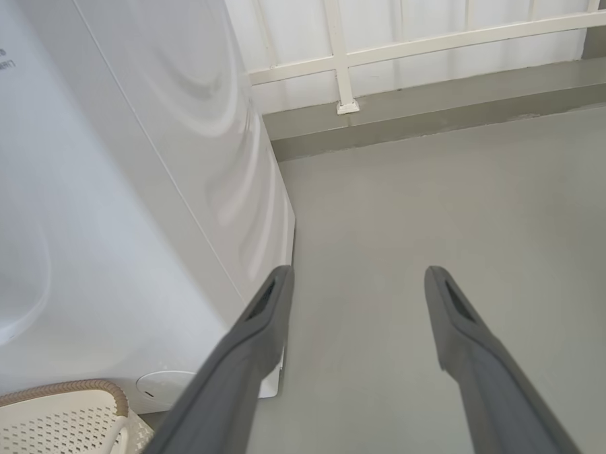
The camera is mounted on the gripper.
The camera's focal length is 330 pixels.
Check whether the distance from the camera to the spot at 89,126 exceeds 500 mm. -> nope
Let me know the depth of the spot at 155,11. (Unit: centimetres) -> about 33.0 cm
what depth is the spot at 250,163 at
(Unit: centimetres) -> about 54.2 cm
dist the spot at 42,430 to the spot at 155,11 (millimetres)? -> about 537 mm
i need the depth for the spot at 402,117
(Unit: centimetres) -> about 99.9 cm
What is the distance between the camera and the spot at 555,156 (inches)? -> about 30.5 in
